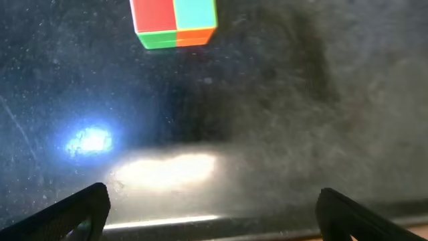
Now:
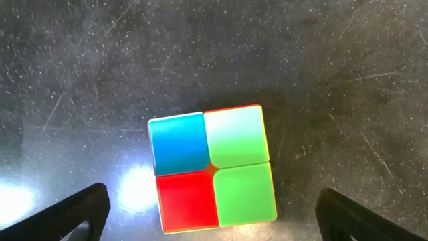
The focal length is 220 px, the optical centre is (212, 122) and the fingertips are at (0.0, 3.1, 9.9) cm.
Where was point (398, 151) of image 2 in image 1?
[302, 24]
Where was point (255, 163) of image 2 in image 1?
out of view
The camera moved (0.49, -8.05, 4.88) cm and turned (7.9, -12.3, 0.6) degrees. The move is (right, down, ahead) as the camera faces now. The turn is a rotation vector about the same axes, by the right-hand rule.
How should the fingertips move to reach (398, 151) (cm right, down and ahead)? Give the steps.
Match in image 1: (302, 24)
Lens distortion: small
With the camera's turn undone = (302, 24) rotated by (-7.9, 12.3, -0.6) degrees = (356, 48)
Disparity in y = 48 - 151 = -103 px
Pixels from centre = 48 - 122 = -74 px
Depth = (focal length × move down - pixels from centre × move ahead) / disparity = (220 × (-8.05) - (-74) × 4.88) / (-103) = (-1771 - (-361.12)) / (-103) = -1409.88 / (-103) = 13.7 cm
Right of the camera = (x - centre x) × depth / focal length = (398 - 212) × 13.7 / 220 = 11.6 cm
Down from the camera = (y - centre y) × depth / focal length = (151 - 122) × 13.7 / 220 = 1.8 cm
Offset = (right, down, depth) - fingertips = (11.6, 1.8, 13.7) - (0.0, 3.1, 9.9) = (11.6, -1.3, 3.8) cm
Would closing now pinch that exact spot? no
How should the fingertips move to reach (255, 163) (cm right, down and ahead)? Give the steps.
Match in image 1: out of view, so can't triangulate
Estimated depth ≈ 9.0 cm
Right of the camera = (x - centre x) × depth / focal length = (255 - 212) × 9.0 / 220 = 1.8 cm
Down from the camera = (y - centre y) × depth / focal length = (163 - 122) × 9.0 / 220 = 1.7 cm
Offset = (right, down, depth) - fingertips = (1.8, 1.7, 9.0) - (0.0, 3.1, 9.9) = (1.8, -1.4, -0.9) cm
Would closing now pinch that exact spot? maybe
